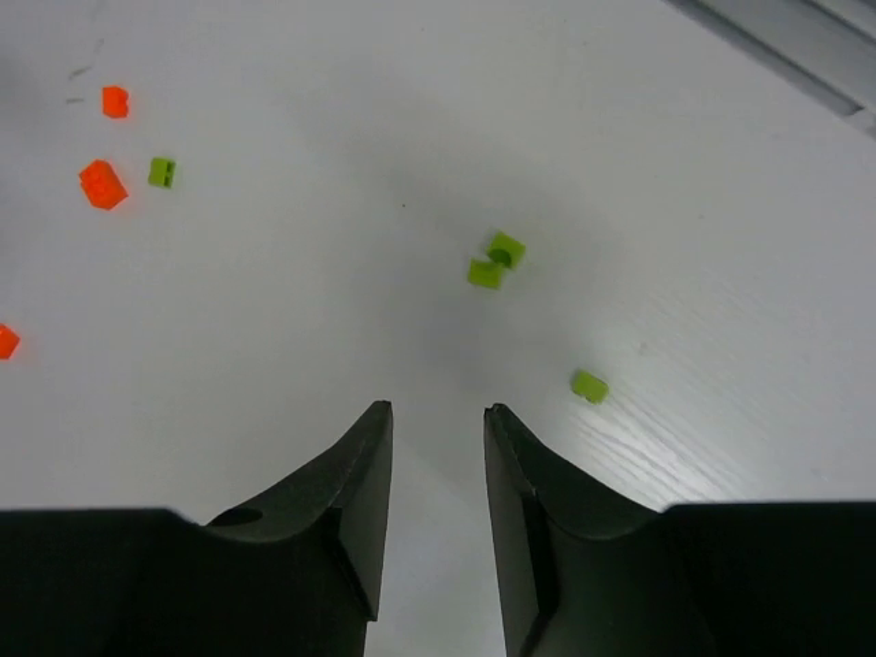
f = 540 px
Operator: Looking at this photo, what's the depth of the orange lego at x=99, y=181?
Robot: about 0.31 meters
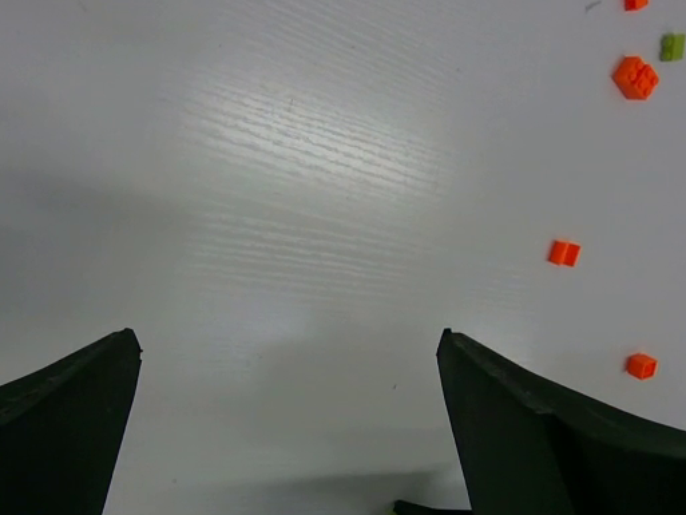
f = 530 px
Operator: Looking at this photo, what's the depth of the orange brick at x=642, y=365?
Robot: about 0.43 meters
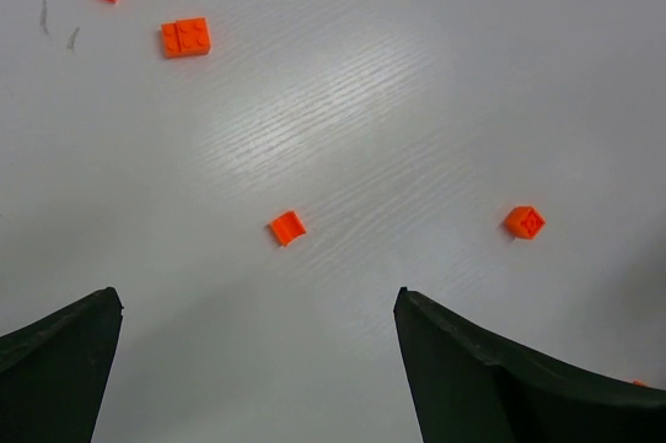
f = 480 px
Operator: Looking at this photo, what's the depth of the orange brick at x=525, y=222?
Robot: about 0.31 meters
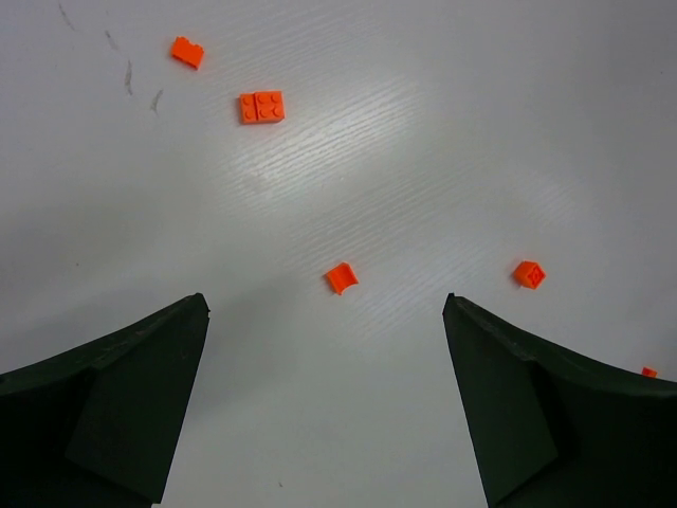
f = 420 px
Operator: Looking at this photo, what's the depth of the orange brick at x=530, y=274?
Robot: about 0.33 meters
